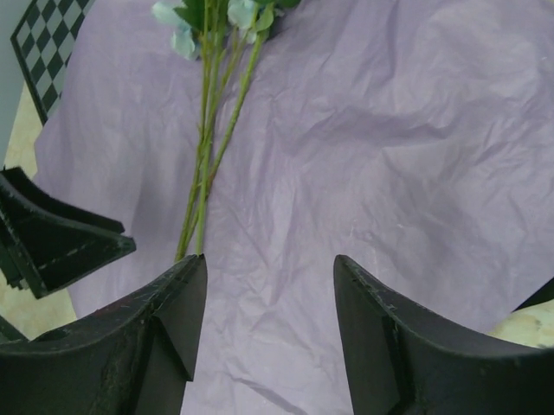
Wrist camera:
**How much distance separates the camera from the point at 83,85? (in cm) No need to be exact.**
Roughly 48 centimetres.

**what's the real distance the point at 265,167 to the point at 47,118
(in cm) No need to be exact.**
I'd say 40 centimetres.

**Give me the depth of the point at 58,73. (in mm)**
It's 553 millimetres away.

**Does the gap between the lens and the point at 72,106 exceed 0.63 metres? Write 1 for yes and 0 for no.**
0

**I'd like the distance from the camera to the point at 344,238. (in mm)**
Maybe 295 millimetres.

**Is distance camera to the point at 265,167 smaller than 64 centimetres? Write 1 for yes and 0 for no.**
1

